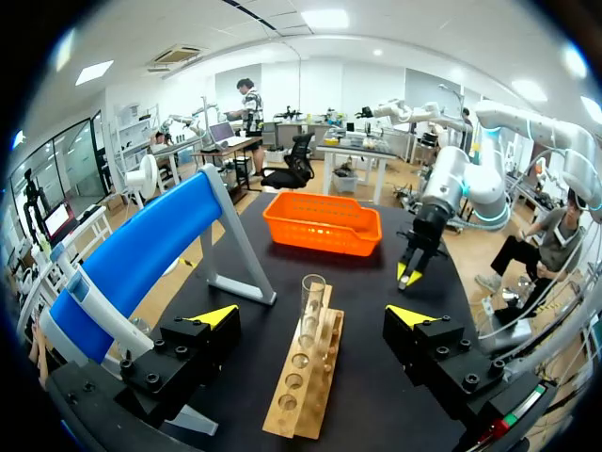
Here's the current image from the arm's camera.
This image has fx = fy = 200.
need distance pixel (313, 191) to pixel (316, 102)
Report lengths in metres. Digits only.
3.131
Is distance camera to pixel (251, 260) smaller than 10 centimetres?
No
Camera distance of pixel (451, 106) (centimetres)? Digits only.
331.6
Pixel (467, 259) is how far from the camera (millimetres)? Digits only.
1567
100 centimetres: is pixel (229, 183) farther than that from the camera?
Yes
